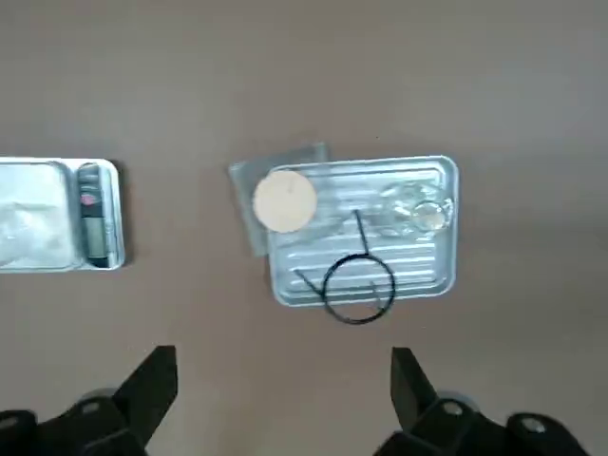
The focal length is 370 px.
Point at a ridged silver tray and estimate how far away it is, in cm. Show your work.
Location: (423, 263)
Edges: (268, 237), (456, 225)
Span in the image = √((456 − 268)² + (237 − 225)²) = 188 px
True span ≈ 25.7 cm
Depth = focal length × true span ÷ span in the image = 370 × 25.7 ÷ 188 = 50.6 cm
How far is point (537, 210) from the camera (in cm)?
51.5
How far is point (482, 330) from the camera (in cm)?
55.4
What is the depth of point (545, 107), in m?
0.483
